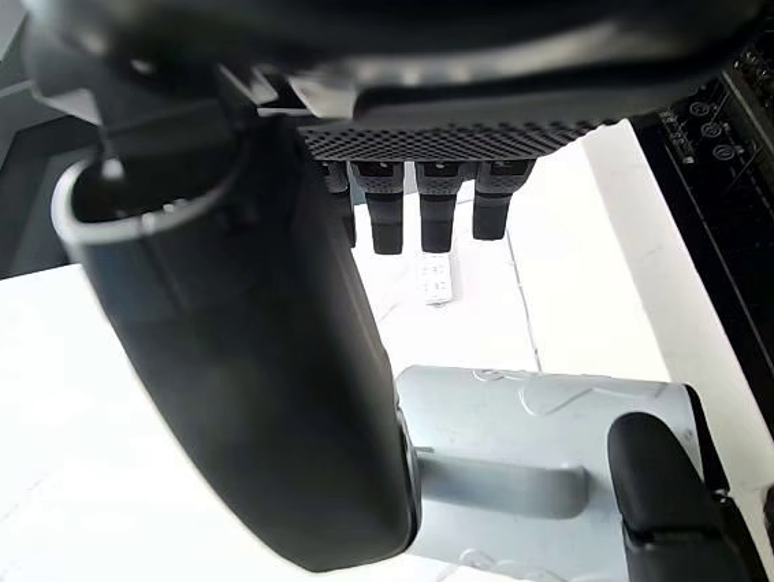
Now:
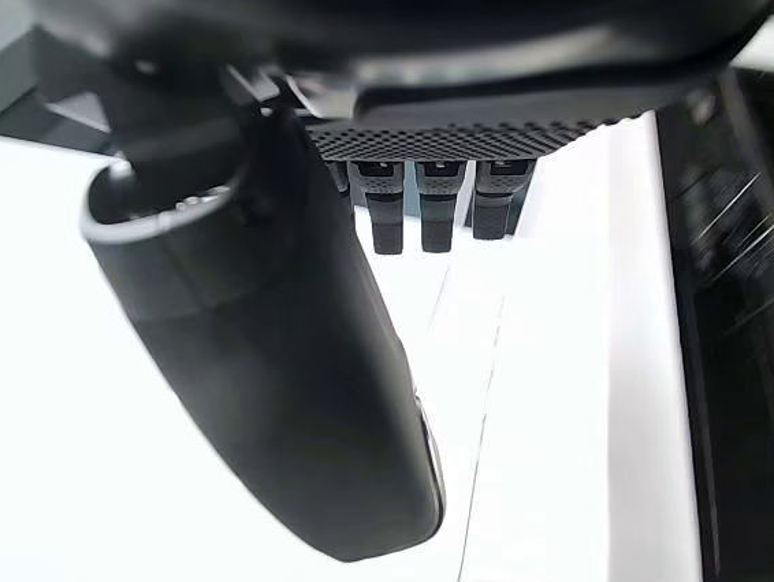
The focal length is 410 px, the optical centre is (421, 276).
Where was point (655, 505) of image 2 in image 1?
[719, 383]
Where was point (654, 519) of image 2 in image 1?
[721, 393]
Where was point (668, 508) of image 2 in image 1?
[728, 381]
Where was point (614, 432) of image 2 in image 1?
[668, 341]
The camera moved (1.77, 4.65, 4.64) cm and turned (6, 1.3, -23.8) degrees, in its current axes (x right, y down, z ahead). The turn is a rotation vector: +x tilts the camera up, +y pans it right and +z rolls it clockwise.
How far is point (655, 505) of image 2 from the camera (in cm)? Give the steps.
Match in image 1: (719, 383)
Lens distortion: small
With the camera's turn undone = (719, 383) rotated by (-6, -1.3, 23.8) degrees = (640, 542)
Disparity in y = 542 - 505 = 37 px
Pixels from centre = 542 - 276 = 266 px
Depth = (focal length * move down - pixels from centre * move ahead) / disparity = (410 * 4.65 - 266 * 4.64) / 37 = (1906.5 - 1234.24) / 37 = 672.26 / 37 = 18.2 cm
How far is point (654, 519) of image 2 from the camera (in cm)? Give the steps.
Match in image 1: (721, 393)
Lens distortion: small
With the camera's turn undone = (721, 393) rotated by (-6, -1.3, 23.8) degrees = (638, 553)
Disparity in y = 553 - 519 = 34 px
Pixels from centre = 553 - 276 = 277 px
Depth = (focal length * move down - pixels from centre * move ahead) / disparity = (410 * 4.65 - 277 * 4.64) / 34 = (1906.5 - 1285.28) / 34 = 621.22 / 34 = 18.3 cm
